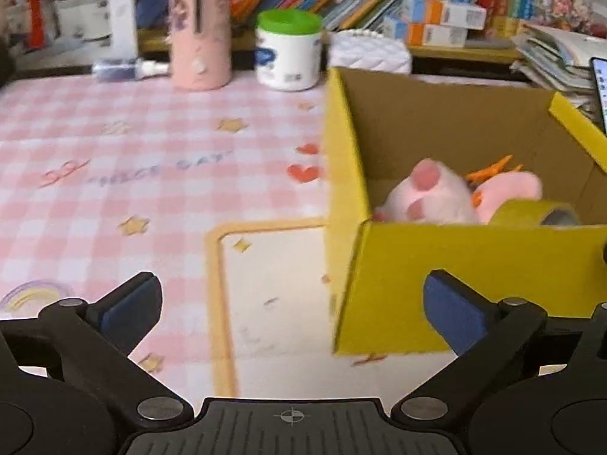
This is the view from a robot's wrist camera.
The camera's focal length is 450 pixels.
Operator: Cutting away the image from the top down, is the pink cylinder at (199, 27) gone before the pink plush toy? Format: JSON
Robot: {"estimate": "yes"}
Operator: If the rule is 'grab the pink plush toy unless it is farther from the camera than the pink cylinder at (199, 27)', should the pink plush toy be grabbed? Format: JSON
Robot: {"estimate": "yes"}
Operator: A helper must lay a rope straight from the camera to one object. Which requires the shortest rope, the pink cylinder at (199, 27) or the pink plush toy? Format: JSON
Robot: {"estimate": "the pink plush toy"}
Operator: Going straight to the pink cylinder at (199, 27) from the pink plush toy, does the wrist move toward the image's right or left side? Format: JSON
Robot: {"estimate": "left"}
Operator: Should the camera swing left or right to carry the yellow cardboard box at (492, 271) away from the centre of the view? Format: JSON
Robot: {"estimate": "left"}
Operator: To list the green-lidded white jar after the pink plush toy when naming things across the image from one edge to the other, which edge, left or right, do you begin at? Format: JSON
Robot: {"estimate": "right"}
